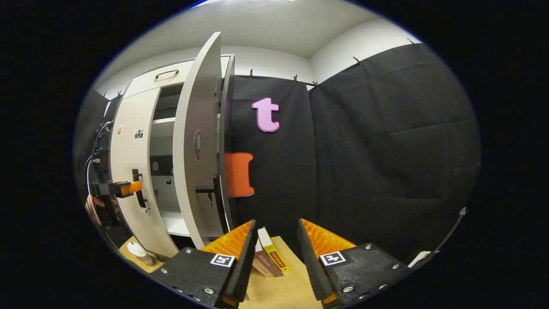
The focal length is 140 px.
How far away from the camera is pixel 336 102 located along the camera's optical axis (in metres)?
0.848

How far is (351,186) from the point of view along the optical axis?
2.274 feet

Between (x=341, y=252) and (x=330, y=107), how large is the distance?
1.042 m

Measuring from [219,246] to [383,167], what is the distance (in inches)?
29.69

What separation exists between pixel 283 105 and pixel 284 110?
4.7cm

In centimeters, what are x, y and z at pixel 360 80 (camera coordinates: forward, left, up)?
(64.1, -57.0, 57.9)

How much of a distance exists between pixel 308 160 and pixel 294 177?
0.162 metres

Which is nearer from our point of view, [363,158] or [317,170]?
[363,158]

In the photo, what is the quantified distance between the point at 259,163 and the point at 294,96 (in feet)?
2.082

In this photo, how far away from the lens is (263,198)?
735mm

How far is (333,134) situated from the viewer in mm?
859

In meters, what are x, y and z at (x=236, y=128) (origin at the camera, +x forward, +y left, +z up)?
(0.741, 0.219, 0.187)

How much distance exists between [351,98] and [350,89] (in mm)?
83

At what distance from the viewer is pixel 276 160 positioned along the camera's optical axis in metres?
0.797

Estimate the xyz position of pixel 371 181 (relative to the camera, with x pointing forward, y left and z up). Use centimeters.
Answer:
(59.1, -51.1, -14.3)

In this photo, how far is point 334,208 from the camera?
0.763 meters

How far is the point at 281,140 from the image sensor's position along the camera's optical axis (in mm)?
828

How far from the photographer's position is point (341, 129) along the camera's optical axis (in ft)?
2.634

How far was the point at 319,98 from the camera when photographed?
981 millimetres

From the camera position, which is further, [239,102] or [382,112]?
[239,102]

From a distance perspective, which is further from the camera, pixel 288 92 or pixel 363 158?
pixel 288 92
